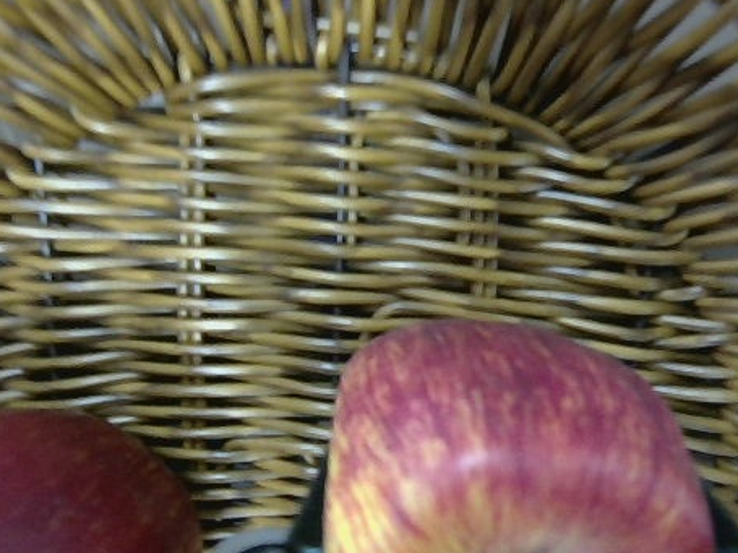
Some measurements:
Is the spot at pixel (505, 72) in excess of 20 cm from the lens?
No
Between the spot at pixel (338, 527) and the spot at pixel (28, 18), how much farther out is the latter?
2.1 cm
distance from camera to the spot at pixel (615, 252)?
15.5 cm
